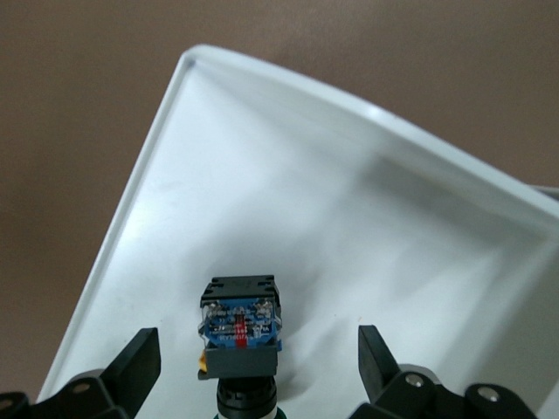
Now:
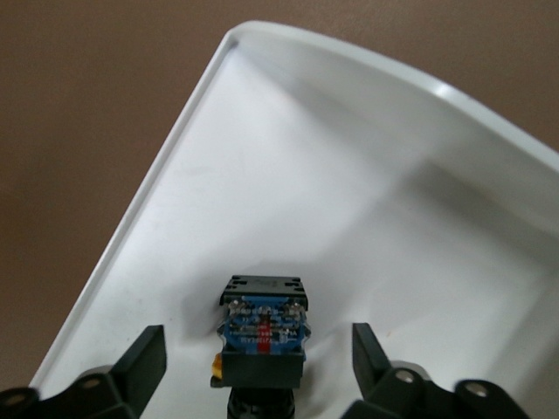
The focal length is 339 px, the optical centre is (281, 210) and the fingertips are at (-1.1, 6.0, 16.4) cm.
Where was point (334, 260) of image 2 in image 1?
[304, 255]
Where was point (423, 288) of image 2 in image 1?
[390, 274]
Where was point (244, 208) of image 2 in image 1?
[218, 214]
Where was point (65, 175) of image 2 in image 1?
[55, 188]
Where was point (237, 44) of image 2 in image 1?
[193, 63]
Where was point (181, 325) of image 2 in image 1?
[171, 324]
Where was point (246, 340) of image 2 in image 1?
[225, 337]
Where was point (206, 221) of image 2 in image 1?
[184, 229]
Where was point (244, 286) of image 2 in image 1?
[220, 289]
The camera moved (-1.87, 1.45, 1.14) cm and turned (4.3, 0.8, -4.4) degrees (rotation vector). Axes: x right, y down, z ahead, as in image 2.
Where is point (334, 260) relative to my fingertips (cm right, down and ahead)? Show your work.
Match in image 1: (304, 255)
Lens distortion: small
With the camera's turn undone = (304, 255) rotated by (-4.3, -0.8, 4.4) degrees = (295, 283)
Parallax in x = 295 - 334 = -39 px
Pixels from centre = 295 - 281 = 14 px
Depth = (focal length * move right - pixels from centre * move ahead) / parallax = (339 * (-1.87) - 14 * 1.14) / (-39) = (-633.93 - 15.96) / (-39) = -649.89 / (-39) = 16.7 cm
Right of the camera = (x - centre x) * depth / focal length = (334 - 281) * 16.7 / 339 = 2.6 cm
Down from the camera = (y - centre y) * depth / focal length = (260 - 210) * 16.7 / 339 = 2.5 cm
Offset = (right, down, depth) - fingertips = (2.6, 2.5, 16.7) - (-1.1, 6.0, 16.4) = (3.7, -3.5, 0.3) cm
Would closing now pinch that exact spot? no
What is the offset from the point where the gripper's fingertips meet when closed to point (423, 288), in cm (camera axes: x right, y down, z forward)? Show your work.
Match in image 1: (390, 274)
Lens distortion: small
With the camera's turn undone = (390, 274) rotated by (-4.3, -0.8, 4.4) degrees = (380, 309)
Parallax in x = 380 - 423 = -43 px
Pixels from centre = 380 - 281 = 99 px
Depth = (focal length * move right - pixels from centre * move ahead) / parallax = (339 * (-1.87) - 99 * 1.14) / (-43) = (-633.93 - 112.86) / (-43) = -746.79 / (-43) = 17.4 cm
Right of the camera = (x - centre x) * depth / focal length = (423 - 281) * 17.4 / 339 = 7.3 cm
Down from the camera = (y - centre y) * depth / focal length = (288 - 210) * 17.4 / 339 = 4.0 cm
Offset = (right, down, depth) - fingertips = (7.3, 4.0, 17.4) - (-1.1, 6.0, 16.4) = (8.4, -2.0, 1.0) cm
Would closing now pinch that exact spot? no
